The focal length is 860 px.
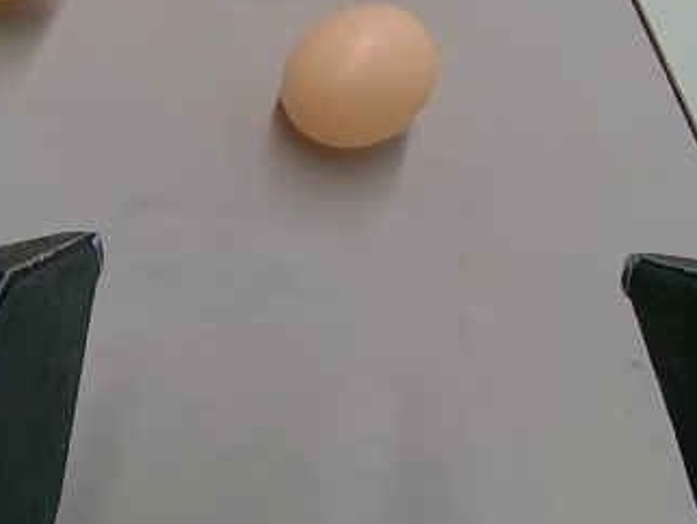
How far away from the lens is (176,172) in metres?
0.216

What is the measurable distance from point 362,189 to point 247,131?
0.118 ft

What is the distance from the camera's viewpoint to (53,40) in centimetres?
21.6

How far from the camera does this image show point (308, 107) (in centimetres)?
22.2

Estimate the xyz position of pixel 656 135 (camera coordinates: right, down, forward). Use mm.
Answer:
(112, -46, 314)

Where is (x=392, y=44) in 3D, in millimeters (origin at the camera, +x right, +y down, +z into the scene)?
(12, -57, 224)

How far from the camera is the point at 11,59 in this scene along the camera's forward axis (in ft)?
0.685

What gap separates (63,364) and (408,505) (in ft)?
0.438

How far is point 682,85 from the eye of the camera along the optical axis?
13.15 inches

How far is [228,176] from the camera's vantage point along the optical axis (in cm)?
22.2

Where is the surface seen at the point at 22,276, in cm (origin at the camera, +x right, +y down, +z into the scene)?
(-2.9, 0.1, 7.6)

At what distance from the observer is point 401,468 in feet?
0.687

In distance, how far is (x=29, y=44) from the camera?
21.3 centimetres

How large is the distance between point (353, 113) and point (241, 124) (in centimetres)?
3.2

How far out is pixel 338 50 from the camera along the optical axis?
0.221 metres
